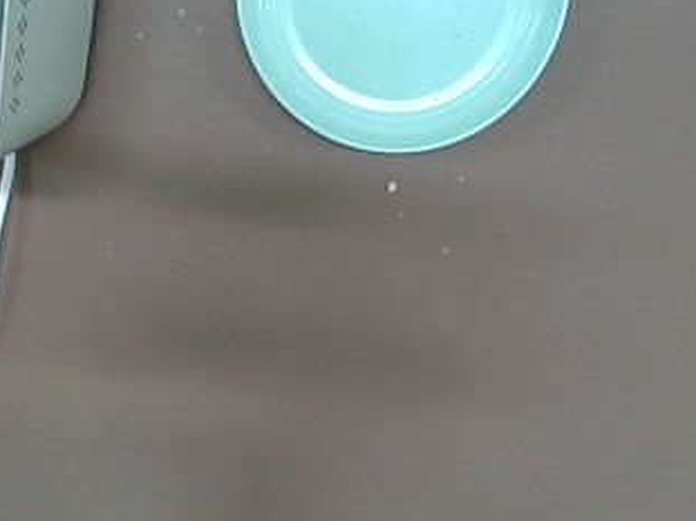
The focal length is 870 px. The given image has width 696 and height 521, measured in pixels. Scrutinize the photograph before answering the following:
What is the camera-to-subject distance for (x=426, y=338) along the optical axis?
62.5 centimetres

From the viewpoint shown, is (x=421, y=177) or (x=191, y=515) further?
(x=191, y=515)

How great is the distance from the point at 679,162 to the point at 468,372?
0.652 ft

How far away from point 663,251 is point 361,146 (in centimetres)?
22.0

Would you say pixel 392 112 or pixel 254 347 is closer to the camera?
pixel 392 112

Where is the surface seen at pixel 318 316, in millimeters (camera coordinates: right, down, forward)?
(-22, 40, 619)

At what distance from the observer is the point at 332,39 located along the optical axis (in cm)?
55.1

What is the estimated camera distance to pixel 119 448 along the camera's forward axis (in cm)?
65.1

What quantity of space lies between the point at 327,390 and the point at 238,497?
0.118m

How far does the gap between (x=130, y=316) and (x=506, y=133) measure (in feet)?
0.951

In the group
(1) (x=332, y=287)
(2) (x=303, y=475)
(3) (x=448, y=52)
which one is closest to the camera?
(3) (x=448, y=52)

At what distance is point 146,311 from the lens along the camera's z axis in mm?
616

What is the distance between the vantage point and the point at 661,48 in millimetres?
565

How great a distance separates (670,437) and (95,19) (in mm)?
500

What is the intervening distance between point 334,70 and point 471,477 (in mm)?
320

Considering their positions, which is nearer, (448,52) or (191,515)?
(448,52)

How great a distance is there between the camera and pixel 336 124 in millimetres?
559

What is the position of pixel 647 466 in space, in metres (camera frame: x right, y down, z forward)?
(0.221, 0.153, 0.659)

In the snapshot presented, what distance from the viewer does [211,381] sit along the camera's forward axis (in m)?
0.634

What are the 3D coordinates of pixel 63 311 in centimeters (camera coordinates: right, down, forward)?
(-20.7, 3.7, 61.5)

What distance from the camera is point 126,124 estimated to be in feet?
1.880

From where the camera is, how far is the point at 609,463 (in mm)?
659

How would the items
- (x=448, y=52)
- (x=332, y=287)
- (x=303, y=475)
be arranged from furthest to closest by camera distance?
(x=303, y=475)
(x=332, y=287)
(x=448, y=52)
